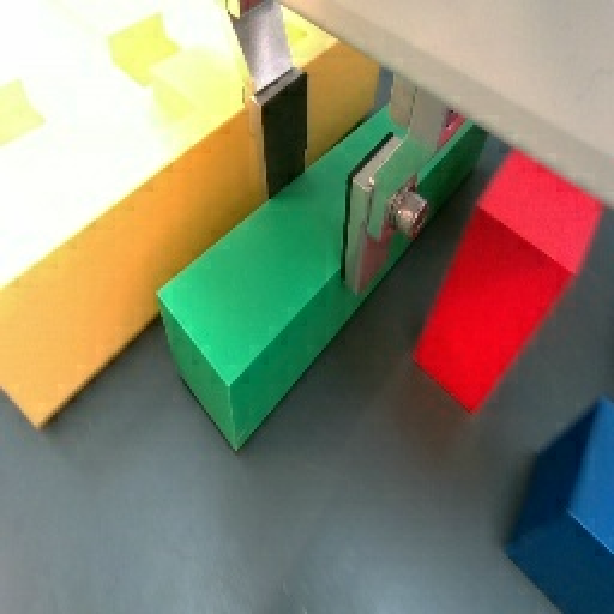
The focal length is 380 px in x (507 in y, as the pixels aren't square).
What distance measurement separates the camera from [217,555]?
124mm

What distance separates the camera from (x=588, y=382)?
0.165 meters

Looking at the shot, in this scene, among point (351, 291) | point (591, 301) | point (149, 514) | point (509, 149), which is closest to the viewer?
point (149, 514)

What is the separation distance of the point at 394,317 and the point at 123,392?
0.393ft

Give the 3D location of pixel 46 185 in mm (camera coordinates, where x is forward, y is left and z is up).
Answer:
(124, 85, 30)

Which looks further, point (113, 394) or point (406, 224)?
point (113, 394)

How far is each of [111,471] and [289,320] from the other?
0.076 metres

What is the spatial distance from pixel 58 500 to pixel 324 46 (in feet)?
0.599

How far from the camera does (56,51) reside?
17.9 centimetres

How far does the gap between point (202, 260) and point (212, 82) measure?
0.195ft

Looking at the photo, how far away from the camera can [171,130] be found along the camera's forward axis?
0.468 ft

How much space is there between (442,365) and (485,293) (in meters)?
0.036

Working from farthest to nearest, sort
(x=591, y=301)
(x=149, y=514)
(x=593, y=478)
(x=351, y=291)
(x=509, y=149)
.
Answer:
(x=509, y=149) → (x=591, y=301) → (x=351, y=291) → (x=149, y=514) → (x=593, y=478)

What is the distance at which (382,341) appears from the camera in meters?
0.168

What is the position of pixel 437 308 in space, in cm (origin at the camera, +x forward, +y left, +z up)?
(14.1, -5.2, 0.0)

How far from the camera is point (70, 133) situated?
0.138 meters

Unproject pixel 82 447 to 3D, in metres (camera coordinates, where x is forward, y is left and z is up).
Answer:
(0.138, 0.081, -0.039)

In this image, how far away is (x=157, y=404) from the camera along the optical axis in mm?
148

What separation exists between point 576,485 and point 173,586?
0.124 m

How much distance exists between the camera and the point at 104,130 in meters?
0.156

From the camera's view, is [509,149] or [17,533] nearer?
[17,533]

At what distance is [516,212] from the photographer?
11.3 cm
